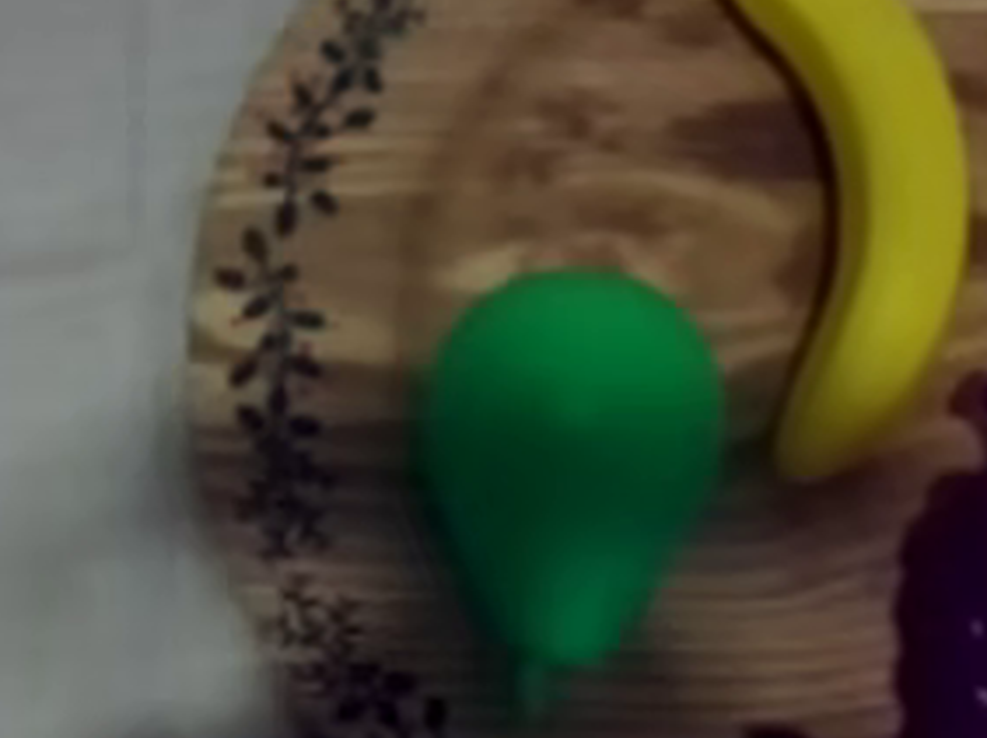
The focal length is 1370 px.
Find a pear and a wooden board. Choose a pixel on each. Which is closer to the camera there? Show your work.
Pear: at (575, 396), depth ≈ 26.2 cm
Wooden board: at (519, 117), depth ≈ 31.8 cm
Comparison: 26.2 < 31.8
Closer: pear
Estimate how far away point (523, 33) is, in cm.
32.0
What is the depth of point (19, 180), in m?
0.302
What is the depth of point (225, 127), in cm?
31.0
